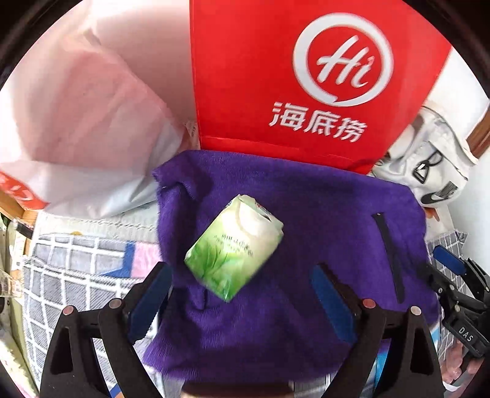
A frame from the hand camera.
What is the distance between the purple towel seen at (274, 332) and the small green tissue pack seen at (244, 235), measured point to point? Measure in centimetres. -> 9.3 cm.
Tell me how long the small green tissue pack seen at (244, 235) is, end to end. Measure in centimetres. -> 8.1 cm.
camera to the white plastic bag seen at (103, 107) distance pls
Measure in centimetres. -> 8.5 cm.
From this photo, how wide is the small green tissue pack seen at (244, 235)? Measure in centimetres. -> 5.4 cm.
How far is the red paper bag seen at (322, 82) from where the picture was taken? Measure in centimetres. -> 11.0 cm.
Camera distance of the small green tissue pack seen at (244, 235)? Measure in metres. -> 0.150 m.
